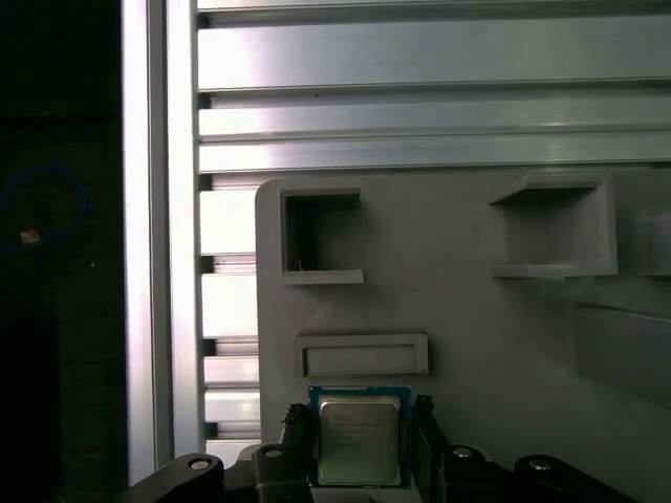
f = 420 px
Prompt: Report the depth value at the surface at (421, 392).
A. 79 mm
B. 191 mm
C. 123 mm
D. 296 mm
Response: B.

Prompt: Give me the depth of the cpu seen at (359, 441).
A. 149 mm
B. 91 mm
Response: A.

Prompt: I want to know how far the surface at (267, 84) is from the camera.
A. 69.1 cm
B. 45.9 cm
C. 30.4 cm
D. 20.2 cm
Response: D.

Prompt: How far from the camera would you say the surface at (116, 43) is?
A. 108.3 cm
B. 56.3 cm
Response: A.

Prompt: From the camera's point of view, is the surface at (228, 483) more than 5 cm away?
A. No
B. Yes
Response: B.

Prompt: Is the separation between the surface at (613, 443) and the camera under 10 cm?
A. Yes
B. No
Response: B.

